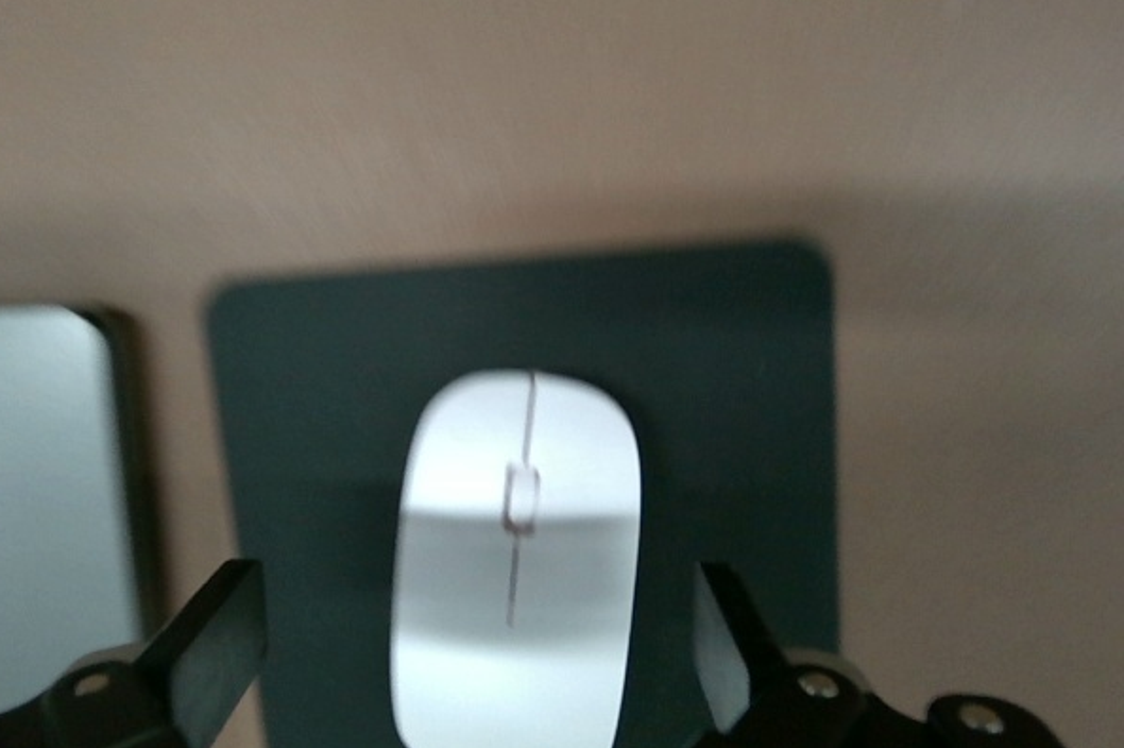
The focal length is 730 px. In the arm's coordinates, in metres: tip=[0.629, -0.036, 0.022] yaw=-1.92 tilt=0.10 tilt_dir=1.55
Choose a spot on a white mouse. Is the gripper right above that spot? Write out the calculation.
White mouse: at (522, 490)
Spot straight below the gripper: (485, 584)
Error right in the image ~ 0.009 m
Error up in the image ~ 0.023 m
Image right, in the arm's axes = (cos(yaw), sin(yaw)) = (cos(-1.92), sin(-1.92)) = (-0.342, -0.940)
Image up, in the arm's axes = (-sin(yaw), cos(yaw)) = (0.940, -0.342)
Move = error right * image right + error up * image up = 0.009 * (-0.342, -0.940) + 0.023 * (0.940, -0.342) = (0.019, -0.016) m
Target = tip + move = (0.629, -0.036) + (0.019, -0.016) = (0.648, -0.052) m
Length of the move = sqrt(0.019**2 + (-0.016)**2) = 0.025 m
Lined up (within 0.02 m)? 0.025 >= 0.02, so no
